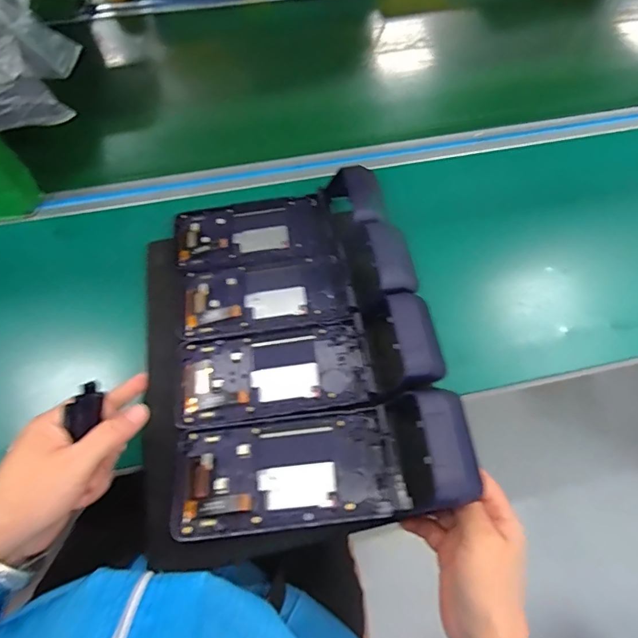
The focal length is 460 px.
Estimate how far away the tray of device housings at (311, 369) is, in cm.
41.1
